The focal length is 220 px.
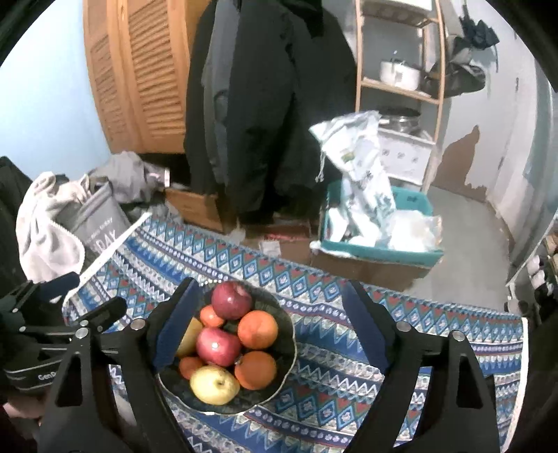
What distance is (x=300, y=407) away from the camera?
227 mm

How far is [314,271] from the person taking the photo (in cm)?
41.5

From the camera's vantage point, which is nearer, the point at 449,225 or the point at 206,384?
the point at 206,384

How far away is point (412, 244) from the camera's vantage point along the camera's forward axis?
0.479 meters

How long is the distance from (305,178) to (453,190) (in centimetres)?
147.6

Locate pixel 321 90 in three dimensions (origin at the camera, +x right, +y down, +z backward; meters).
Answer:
(0.139, -0.362, -0.483)

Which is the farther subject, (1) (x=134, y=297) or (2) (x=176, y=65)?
(2) (x=176, y=65)

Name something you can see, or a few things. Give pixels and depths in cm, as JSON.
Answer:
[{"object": "bowl", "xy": [286, 328], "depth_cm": 30.8}]

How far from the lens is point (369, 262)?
19.98 inches

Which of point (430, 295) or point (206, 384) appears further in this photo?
point (430, 295)

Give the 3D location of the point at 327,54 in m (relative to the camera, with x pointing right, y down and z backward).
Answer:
(0.176, -0.523, -0.485)

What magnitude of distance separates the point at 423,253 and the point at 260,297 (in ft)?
1.369

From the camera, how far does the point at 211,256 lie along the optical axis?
47.0 centimetres

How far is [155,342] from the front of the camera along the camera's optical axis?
6.6 cm

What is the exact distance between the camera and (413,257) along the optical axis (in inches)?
18.06

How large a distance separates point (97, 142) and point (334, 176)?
4.095 ft

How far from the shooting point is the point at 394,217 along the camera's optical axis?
499 millimetres

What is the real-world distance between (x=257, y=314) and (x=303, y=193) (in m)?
0.432
